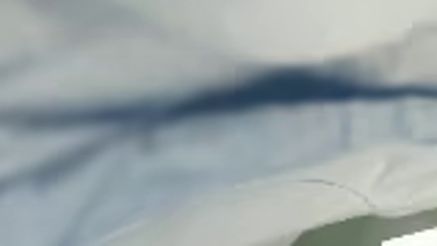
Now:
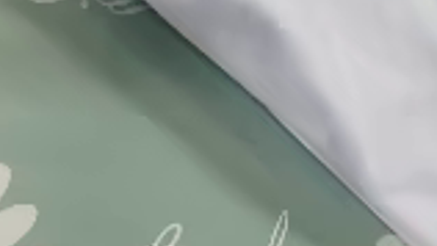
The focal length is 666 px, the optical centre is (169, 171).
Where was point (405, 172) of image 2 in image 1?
out of view
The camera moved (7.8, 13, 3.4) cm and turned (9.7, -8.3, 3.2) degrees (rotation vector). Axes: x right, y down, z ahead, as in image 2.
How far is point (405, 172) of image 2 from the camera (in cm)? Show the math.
In image 1: out of view, so can't triangulate
Estimated depth ~ 37.9 cm
